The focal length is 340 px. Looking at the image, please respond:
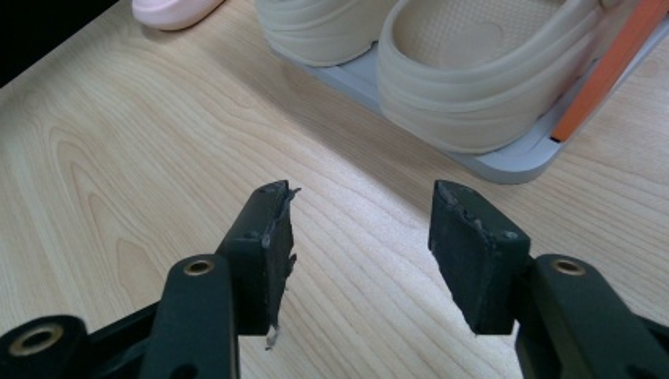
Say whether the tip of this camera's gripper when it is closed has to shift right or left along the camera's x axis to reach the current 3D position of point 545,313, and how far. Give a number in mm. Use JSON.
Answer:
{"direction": "right", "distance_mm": 29}

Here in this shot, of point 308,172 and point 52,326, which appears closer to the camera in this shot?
point 52,326

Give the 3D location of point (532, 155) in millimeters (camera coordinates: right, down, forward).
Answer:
(99, -17, 170)

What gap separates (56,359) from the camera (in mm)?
49

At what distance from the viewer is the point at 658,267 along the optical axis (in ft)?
0.47

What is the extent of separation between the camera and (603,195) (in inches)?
6.45

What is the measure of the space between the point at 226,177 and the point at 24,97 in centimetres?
30.6

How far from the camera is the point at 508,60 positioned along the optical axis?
13.8 centimetres

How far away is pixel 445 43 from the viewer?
7.14 inches

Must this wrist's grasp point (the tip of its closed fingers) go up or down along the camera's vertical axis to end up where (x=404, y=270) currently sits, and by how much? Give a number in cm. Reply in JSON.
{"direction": "down", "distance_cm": 3.4}

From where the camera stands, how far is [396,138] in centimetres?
21.2

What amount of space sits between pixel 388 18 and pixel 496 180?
9.9 centimetres

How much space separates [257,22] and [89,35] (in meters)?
0.23

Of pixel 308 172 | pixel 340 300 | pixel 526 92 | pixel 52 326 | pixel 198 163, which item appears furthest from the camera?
pixel 198 163

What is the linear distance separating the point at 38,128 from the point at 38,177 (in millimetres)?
70

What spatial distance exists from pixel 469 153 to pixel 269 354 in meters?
0.14

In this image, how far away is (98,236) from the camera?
0.24 metres

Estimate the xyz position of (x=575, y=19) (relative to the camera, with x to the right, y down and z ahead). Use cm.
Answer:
(10.1, -7.1, 14.3)

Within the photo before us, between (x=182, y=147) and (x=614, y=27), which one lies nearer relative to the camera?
(x=614, y=27)

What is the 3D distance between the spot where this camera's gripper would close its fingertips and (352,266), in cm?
7.5

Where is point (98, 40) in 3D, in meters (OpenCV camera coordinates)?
(-0.267, -0.169, 0.387)

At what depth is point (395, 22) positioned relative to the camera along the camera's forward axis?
0.551 feet

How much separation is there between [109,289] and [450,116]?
224mm

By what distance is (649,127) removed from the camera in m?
0.17

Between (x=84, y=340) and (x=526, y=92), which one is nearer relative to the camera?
(x=84, y=340)

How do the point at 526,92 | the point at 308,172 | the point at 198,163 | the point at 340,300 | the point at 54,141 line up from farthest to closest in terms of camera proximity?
the point at 54,141, the point at 198,163, the point at 308,172, the point at 340,300, the point at 526,92

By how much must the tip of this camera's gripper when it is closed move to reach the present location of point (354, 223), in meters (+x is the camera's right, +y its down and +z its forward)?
(0.003, 0.013, 0.079)
